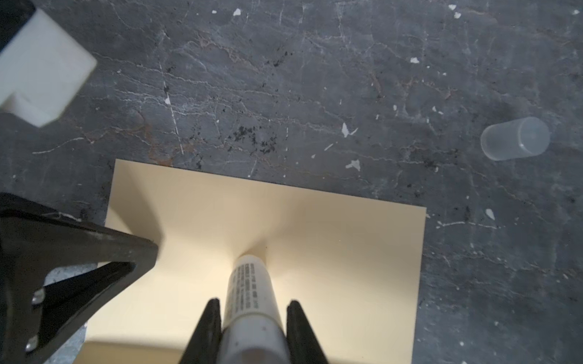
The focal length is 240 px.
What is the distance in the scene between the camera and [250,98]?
0.553 ft

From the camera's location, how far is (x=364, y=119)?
0.617ft

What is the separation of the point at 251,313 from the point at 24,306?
86 mm

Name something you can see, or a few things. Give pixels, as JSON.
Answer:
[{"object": "clear plastic cap", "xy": [515, 138]}, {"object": "white glue stick", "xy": [248, 290]}]

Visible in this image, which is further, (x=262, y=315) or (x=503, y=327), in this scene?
(x=503, y=327)

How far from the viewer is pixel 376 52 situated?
19.2 cm

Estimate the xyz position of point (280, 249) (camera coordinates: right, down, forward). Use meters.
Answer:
(-0.009, 0.043, 0.171)

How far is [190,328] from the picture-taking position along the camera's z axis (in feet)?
0.511

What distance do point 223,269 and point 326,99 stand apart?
0.439ft

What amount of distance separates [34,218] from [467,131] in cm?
27.2

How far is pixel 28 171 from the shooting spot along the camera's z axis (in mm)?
134

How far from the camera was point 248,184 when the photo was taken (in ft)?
0.546

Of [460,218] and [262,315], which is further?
[460,218]

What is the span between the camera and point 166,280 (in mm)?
153

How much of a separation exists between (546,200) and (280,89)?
0.726ft

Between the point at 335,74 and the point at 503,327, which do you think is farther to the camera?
the point at 503,327

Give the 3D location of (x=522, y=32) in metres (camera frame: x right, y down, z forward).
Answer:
(0.181, -0.112, 0.221)

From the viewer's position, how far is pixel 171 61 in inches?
6.15
